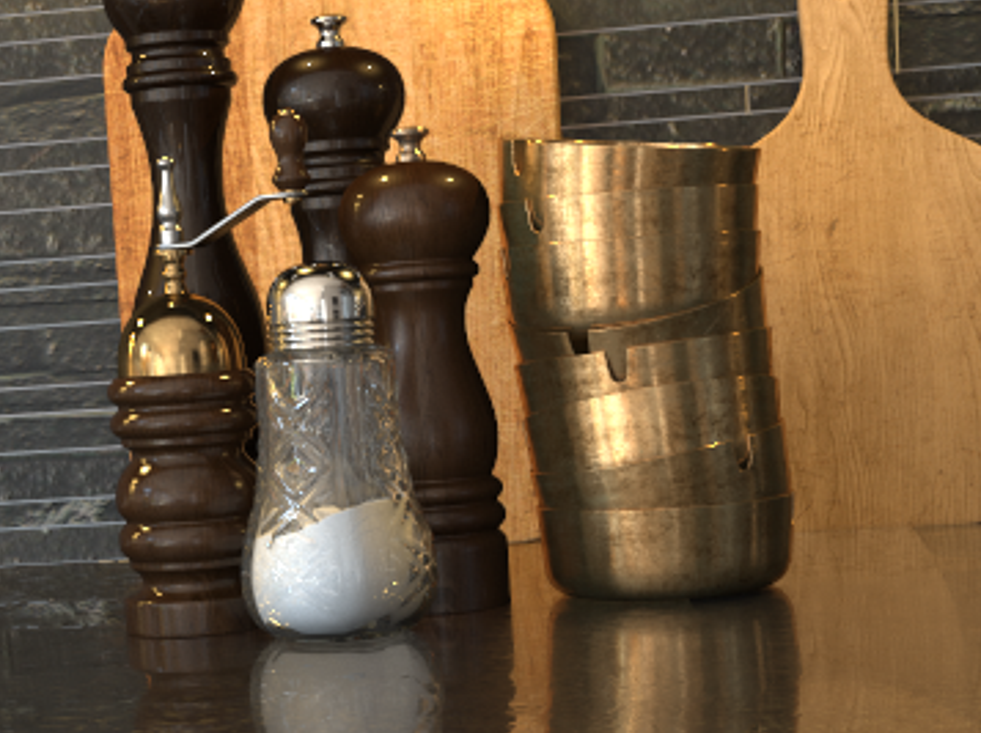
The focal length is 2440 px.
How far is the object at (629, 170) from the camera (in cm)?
93.1
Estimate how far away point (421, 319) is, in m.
0.912
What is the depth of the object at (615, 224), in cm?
93.5
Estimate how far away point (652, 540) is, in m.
0.935
